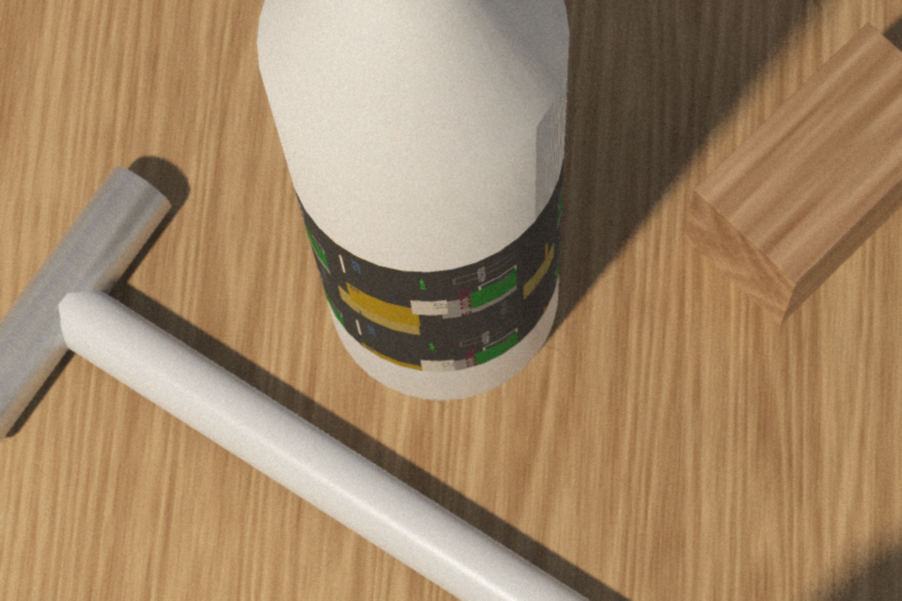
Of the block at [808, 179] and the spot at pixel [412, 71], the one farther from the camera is the block at [808, 179].
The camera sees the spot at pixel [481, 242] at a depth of 66.4 cm.
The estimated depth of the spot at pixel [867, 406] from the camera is 82.0 cm.
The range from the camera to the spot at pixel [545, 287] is 76.6 cm.
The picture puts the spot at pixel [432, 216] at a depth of 63.1 cm.
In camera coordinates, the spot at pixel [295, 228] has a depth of 84.9 cm.
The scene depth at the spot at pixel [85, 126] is 86.4 cm.
